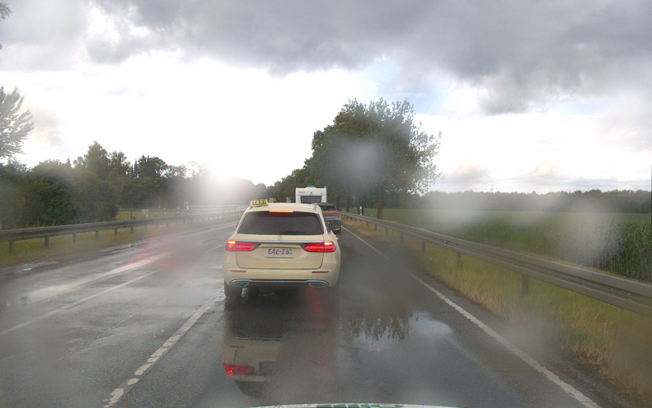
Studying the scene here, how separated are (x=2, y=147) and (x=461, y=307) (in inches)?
2061

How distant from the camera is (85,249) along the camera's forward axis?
17.5 meters

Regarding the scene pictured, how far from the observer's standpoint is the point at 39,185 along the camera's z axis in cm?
4257

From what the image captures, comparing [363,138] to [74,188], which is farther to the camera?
[363,138]

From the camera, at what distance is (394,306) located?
8296 millimetres

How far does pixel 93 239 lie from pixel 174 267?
34.9 ft

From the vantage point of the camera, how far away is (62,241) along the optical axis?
2012 cm

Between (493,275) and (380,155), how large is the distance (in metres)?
36.5

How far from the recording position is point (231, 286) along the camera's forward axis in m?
7.77

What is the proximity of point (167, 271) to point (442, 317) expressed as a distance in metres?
6.87

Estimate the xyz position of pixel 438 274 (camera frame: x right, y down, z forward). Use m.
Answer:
(2.20, 1.44, 11.25)

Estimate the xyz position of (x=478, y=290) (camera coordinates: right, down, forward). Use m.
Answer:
(2.49, 1.44, 9.25)

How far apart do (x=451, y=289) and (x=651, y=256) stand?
1142cm

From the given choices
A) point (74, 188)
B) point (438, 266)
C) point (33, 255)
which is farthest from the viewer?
point (74, 188)

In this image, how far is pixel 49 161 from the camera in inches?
1832

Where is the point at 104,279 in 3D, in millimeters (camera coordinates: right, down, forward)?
(-4425, 1476, 10707)

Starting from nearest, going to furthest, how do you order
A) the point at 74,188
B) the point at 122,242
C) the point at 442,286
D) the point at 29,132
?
the point at 442,286
the point at 122,242
the point at 74,188
the point at 29,132

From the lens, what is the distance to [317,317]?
7.67 meters

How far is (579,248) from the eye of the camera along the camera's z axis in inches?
900

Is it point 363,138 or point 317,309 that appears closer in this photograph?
point 317,309

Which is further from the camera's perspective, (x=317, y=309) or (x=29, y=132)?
(x=29, y=132)

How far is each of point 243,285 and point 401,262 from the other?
23.1ft

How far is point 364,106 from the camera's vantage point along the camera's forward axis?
54.5 meters
